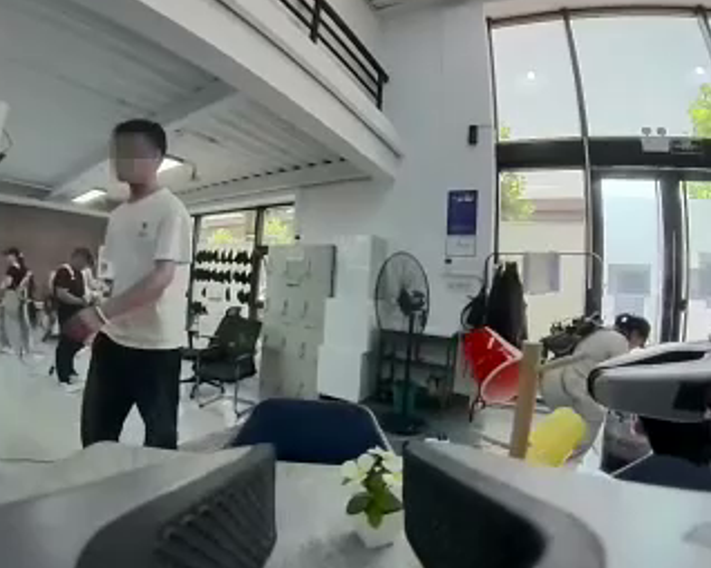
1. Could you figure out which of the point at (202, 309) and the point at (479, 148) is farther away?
point at (202, 309)
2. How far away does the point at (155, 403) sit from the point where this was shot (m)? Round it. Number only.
1.2
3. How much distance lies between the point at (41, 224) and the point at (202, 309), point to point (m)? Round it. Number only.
2.9
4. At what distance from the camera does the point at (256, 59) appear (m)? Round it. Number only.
1.8
